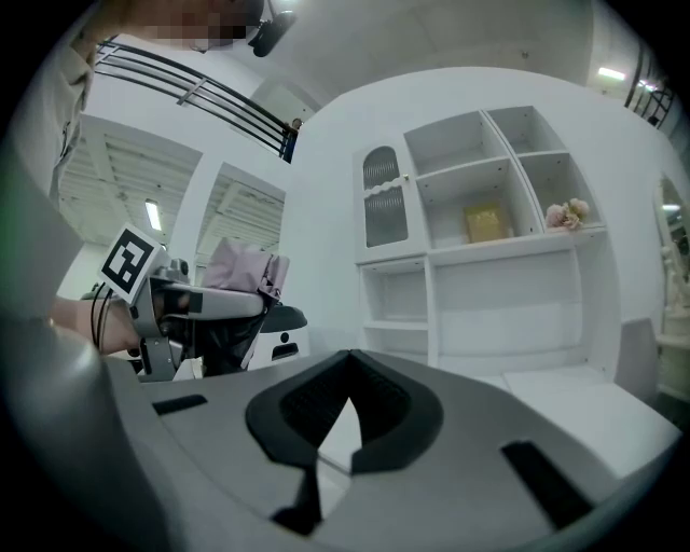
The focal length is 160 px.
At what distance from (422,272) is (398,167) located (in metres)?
0.49

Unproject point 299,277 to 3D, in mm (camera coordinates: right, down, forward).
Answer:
(-395, 52, 1319)

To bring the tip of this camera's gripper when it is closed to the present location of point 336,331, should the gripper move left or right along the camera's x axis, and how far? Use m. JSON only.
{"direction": "left", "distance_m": 0.057}

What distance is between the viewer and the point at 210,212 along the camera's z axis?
2217 mm

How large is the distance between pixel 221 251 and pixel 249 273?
0.04 metres

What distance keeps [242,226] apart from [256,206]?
890 mm

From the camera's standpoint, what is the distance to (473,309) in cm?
58.4

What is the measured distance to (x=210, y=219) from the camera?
2.40m

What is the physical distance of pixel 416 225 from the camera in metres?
0.55

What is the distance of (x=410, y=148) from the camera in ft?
2.19

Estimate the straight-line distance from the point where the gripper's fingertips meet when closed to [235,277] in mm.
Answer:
127

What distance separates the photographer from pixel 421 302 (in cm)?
72.0

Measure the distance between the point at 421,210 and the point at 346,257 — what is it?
58.2 centimetres

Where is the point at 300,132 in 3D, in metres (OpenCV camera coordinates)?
(-0.689, -2.059, 1.927)

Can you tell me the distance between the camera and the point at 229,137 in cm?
113.8

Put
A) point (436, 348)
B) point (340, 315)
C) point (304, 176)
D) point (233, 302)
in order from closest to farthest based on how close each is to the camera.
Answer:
point (233, 302) < point (436, 348) < point (340, 315) < point (304, 176)

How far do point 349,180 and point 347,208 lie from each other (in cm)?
24.0

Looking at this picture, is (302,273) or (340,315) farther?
(302,273)

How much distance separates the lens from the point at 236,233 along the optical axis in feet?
10.02

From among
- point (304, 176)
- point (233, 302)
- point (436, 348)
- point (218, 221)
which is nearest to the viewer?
point (233, 302)

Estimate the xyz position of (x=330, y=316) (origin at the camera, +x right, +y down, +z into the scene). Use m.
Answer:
(-0.110, 0.301, 1.063)

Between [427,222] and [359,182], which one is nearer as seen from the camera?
[427,222]

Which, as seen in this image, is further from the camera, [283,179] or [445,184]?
[283,179]

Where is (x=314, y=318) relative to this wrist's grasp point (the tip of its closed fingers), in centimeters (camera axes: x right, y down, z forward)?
(-23.1, 29.1, 104.3)

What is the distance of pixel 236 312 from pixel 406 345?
0.77 meters

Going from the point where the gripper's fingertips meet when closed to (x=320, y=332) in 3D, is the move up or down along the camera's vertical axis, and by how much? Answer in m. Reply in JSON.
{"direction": "down", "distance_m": 0.377}

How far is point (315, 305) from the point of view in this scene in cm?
116.0
